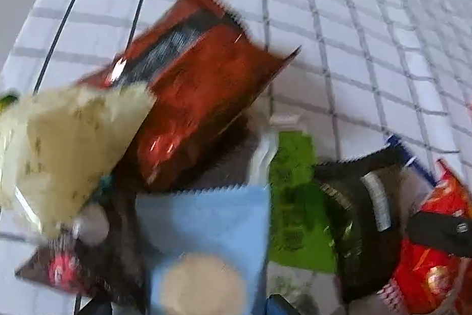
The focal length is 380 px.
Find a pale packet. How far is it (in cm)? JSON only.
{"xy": [56, 154], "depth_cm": 14.0}
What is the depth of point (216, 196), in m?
0.168
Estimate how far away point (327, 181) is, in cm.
17.5
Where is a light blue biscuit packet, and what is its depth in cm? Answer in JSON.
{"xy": [204, 274], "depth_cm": 15.5}
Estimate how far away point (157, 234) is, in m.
0.167
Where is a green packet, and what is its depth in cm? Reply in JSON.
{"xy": [294, 204], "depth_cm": 18.6}
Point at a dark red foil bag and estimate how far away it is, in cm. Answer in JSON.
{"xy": [193, 92], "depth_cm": 16.7}
